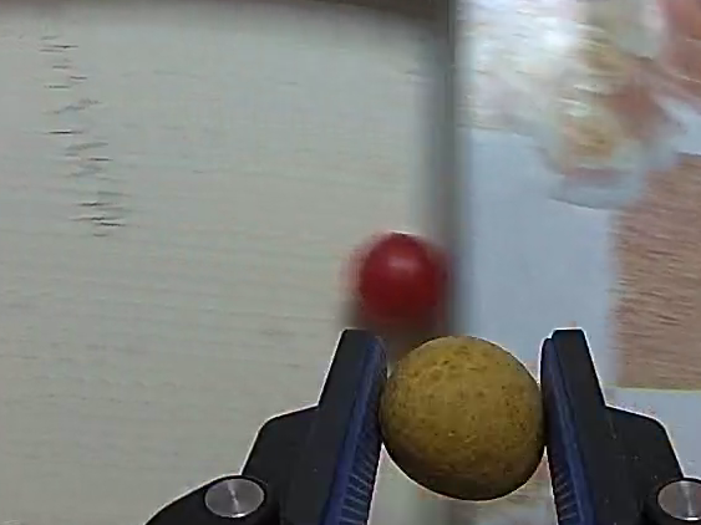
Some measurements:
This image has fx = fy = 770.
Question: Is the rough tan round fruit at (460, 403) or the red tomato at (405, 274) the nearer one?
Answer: The rough tan round fruit.

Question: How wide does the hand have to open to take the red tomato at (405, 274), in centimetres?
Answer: 2.0 cm.

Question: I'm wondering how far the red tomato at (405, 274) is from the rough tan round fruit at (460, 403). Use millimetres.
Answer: 64 mm.

